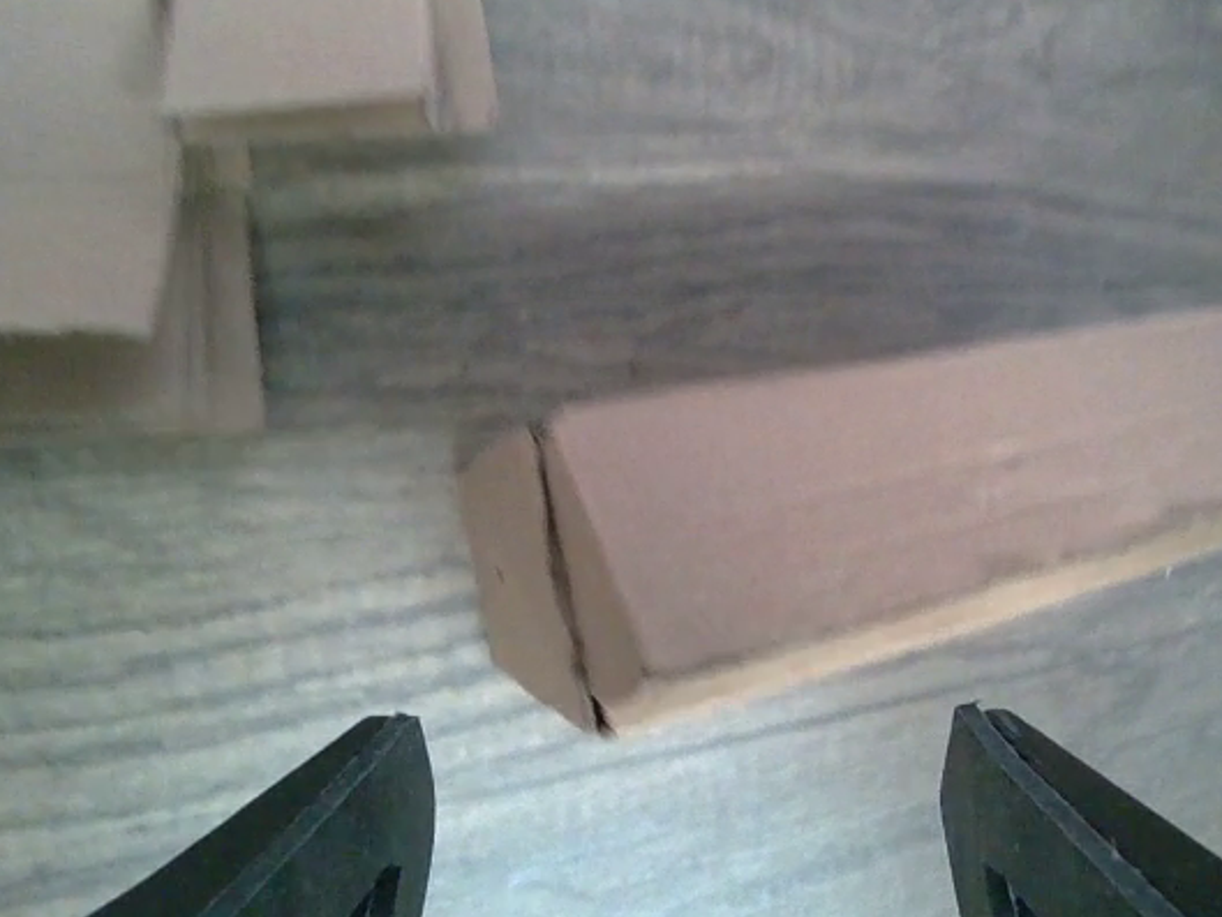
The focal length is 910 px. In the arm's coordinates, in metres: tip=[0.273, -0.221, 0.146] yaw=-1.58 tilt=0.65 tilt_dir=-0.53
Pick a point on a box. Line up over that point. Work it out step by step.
Box: pixel (687, 548)
Going straight down, the gripper lands at: (596, 707)
Error right in the image ≈ 0.011 m
Error up in the image ≈ 0.023 m
Image right, in the arm's axes = (cos(yaw), sin(yaw)) = (cos(-1.58), sin(-1.58)) = (-0.009, -1.000)
Image up, in the arm's axes = (-sin(yaw), cos(yaw)) = (1.000, -0.009)
Move = error right × image right + error up × image up = 0.011 × (-0.009, -1.000) + 0.023 × (1.000, -0.009) = (0.023, -0.011) m
Goal = tip + move = (0.273, -0.221) + (0.023, -0.011) = (0.296, -0.232) m
Distance to move = √(0.023² + (-0.011)²) = 0.025 m
Already lined up (within 0.02 m)? 0.025 ≥ 0.02, so no
